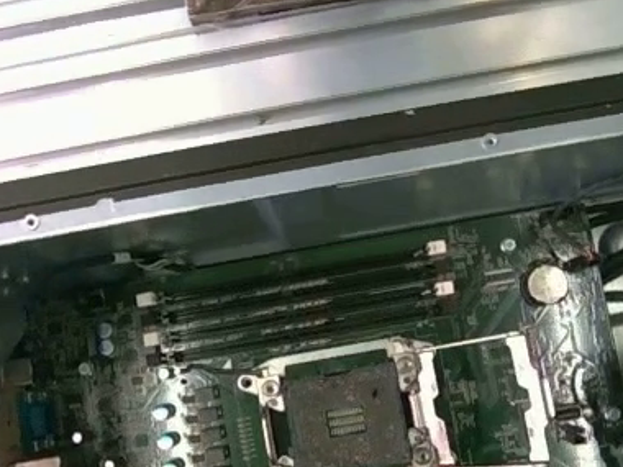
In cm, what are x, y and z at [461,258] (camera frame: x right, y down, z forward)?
(7.8, 1.3, 33.7)

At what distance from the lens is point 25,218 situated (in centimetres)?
19.7

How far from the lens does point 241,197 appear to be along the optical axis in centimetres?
19.5

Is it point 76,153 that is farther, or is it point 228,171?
point 76,153

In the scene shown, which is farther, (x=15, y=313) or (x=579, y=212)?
(x=579, y=212)

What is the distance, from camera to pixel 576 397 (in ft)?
1.053

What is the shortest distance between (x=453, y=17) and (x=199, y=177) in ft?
0.811

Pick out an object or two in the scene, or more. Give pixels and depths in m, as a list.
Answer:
- silver cpu cover (495,403): 0.322 m

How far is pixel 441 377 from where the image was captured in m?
0.326

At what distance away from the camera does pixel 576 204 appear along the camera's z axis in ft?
1.109

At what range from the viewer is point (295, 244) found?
0.336 metres

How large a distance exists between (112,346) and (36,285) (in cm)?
4.9

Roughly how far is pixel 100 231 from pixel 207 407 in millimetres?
151

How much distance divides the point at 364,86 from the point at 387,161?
19.9cm

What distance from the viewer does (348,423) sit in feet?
1.050

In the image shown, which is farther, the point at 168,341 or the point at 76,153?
the point at 76,153

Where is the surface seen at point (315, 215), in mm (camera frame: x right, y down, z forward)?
(2, -7, 277)

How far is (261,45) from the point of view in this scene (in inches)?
15.34
